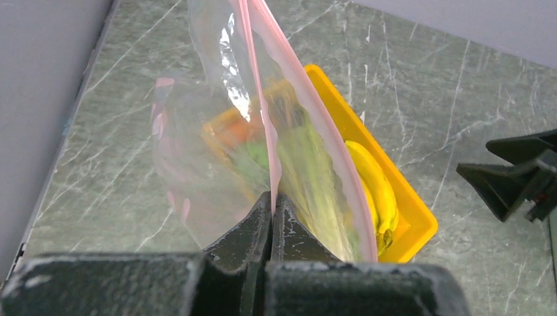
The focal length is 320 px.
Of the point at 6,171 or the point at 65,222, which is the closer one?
the point at 6,171

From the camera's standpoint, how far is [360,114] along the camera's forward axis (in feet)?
2.102

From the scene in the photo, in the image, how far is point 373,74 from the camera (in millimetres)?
677

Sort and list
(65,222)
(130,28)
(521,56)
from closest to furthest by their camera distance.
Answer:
(65,222) < (130,28) < (521,56)

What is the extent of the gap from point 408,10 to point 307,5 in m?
0.245

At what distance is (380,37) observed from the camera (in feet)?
2.337

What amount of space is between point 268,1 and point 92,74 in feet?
1.223

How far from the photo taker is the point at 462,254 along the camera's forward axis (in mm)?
601

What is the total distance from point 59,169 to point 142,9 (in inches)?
12.89

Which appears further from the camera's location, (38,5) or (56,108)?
(56,108)

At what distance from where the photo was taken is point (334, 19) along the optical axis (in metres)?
0.697

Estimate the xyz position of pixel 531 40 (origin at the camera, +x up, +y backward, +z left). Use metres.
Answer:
(0.290, -0.753, -0.626)

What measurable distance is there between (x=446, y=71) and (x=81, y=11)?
2.443ft

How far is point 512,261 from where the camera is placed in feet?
2.036

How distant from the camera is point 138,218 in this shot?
1.635 feet

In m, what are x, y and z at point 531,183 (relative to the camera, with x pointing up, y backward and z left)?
(-0.024, -0.289, -0.241)

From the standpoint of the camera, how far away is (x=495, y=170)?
1.070 feet

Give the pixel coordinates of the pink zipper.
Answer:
(272,147)
